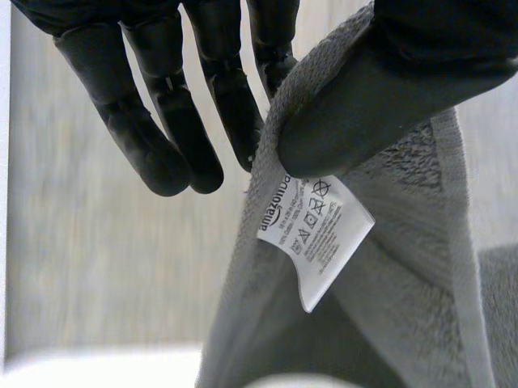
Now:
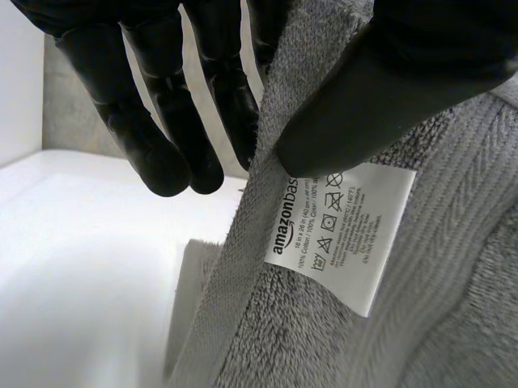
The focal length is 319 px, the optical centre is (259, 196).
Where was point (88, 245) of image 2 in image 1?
out of view
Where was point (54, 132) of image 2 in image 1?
[20, 340]
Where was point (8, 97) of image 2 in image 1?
out of view
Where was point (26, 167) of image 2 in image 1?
out of view
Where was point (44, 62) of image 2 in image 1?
[8, 270]
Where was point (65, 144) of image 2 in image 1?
[33, 350]
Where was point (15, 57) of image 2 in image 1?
out of view
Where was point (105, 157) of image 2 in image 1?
[78, 356]
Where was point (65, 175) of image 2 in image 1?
out of view
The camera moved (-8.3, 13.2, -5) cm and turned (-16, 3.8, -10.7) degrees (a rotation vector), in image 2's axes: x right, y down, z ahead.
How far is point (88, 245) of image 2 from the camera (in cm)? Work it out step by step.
In image 1: out of view, so can't triangulate
Depth by eye ≈ 32.7 cm
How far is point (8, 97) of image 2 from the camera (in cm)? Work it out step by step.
In image 1: out of view, so can't triangulate
Depth by eye ≈ 47.2 cm
